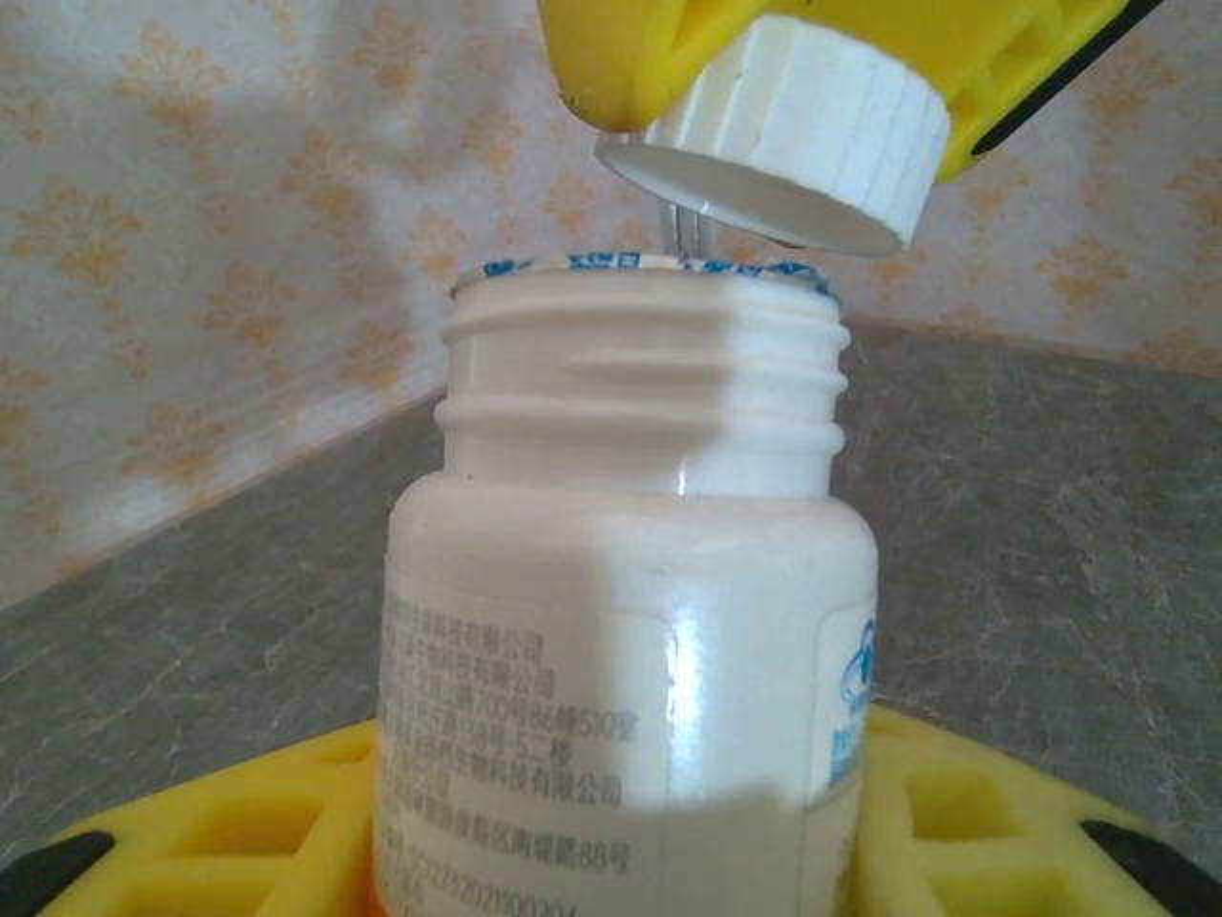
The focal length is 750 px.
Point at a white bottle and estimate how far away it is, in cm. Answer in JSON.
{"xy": [631, 631], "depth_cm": 5.1}
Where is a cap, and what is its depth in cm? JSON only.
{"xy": [793, 134], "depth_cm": 7.8}
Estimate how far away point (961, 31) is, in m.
0.099
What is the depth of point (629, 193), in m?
0.687
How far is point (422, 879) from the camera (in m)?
0.057
